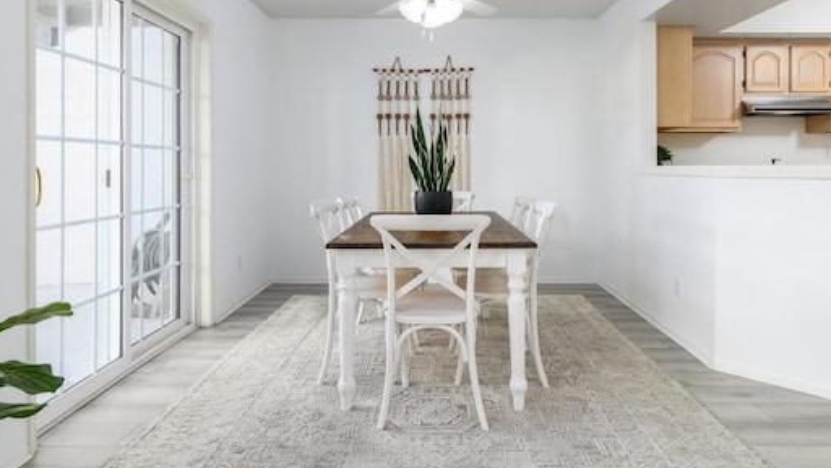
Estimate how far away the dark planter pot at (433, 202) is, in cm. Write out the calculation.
Endpoints: (413, 202), (453, 202)
Actual size: about 22.9 cm
Apparent size = 453 - 413 = 40 px
Focal length: about 540 px
Distance from the camera = focal length * actual size / apparent size = 540 * 22.9 / 40 = 309.1 cm
